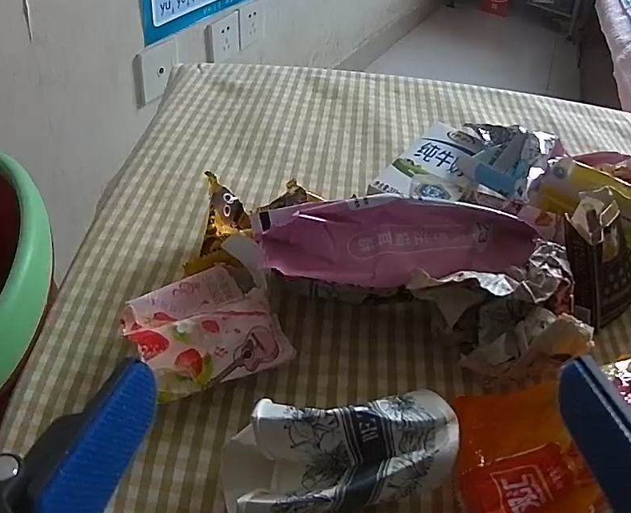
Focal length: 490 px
Prompt: Checking: how far is the spot at (560, 489) from my camera right now? No need to be exact.
Response: About 175 millimetres

Prompt: Checking: how far is the spot at (181, 488) from my camera right now? No need to be exact.
Response: About 202 millimetres

Prompt: Checking: how far is the spot at (273, 111) from my camera right now? No need to be exact.
Response: About 429 millimetres

Prompt: Checking: how far is the spot at (385, 58) from my camera right now? No need to be exact.
Response: About 1613 millimetres

Prompt: Checking: how far is the spot at (541, 254) from my camera right now? No need to be exact.
Response: About 226 millimetres

Prompt: Checking: how far is the spot at (253, 44) from my camera right now? No need to be exact.
Response: About 930 millimetres

